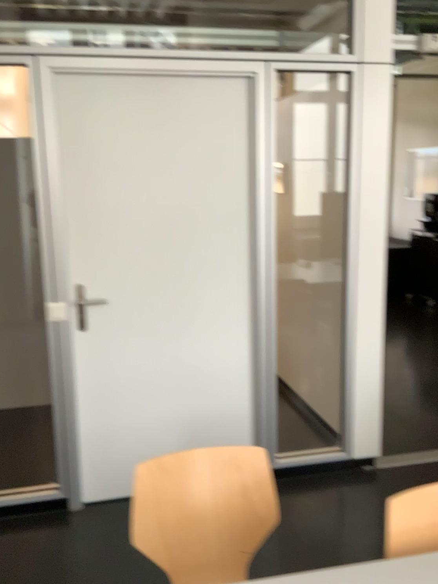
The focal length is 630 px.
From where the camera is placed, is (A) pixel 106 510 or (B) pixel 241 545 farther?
(A) pixel 106 510

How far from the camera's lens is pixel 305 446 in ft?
12.7

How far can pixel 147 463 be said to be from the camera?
1.91 m

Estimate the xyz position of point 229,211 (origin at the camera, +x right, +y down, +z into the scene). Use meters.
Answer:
(0.05, -0.40, 3.12)

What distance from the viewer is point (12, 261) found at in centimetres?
443

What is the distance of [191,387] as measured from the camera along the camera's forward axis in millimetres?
3227

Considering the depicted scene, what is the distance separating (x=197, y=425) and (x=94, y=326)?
75 centimetres

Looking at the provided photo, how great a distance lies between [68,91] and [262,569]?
2195 mm

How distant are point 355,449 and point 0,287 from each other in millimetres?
2625

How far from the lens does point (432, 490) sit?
165 centimetres

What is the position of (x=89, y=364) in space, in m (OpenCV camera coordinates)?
(-0.63, 0.35, 3.09)

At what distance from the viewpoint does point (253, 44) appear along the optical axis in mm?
3423

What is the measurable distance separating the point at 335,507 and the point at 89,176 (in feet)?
6.55

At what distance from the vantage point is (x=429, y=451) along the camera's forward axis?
3708 mm

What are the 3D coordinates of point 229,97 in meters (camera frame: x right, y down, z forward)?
(0.05, -0.93, 3.01)

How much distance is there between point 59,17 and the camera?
3175 millimetres

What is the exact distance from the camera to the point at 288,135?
4359 mm

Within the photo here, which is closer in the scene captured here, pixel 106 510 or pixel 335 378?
pixel 106 510

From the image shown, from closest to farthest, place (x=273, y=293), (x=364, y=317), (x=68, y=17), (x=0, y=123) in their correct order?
(x=68, y=17)
(x=364, y=317)
(x=0, y=123)
(x=273, y=293)

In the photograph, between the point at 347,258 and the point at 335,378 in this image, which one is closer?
the point at 347,258

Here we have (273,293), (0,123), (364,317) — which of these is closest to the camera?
(364,317)

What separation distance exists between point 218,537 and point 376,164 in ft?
6.94

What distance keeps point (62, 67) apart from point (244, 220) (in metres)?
1.08
